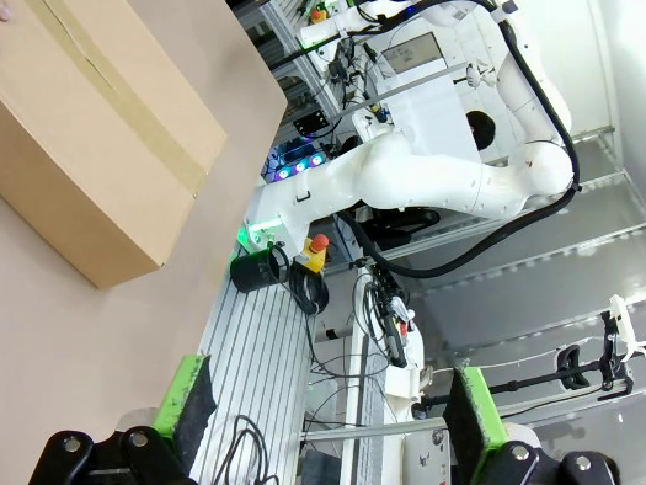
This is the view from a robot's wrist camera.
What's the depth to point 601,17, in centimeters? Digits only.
253.9
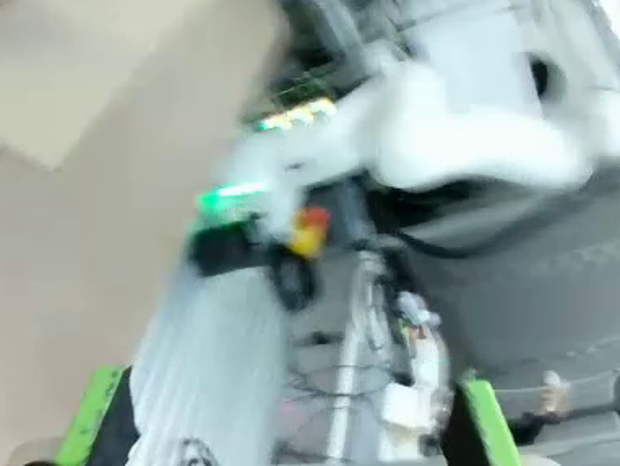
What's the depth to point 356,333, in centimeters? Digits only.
117.6
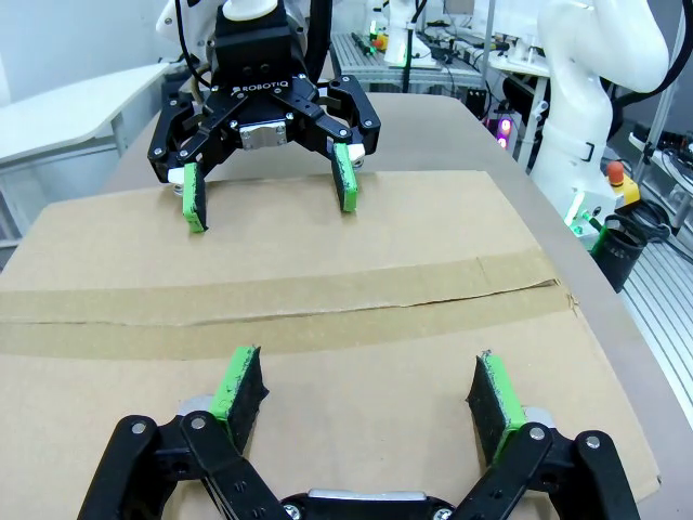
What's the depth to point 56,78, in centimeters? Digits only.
129.9
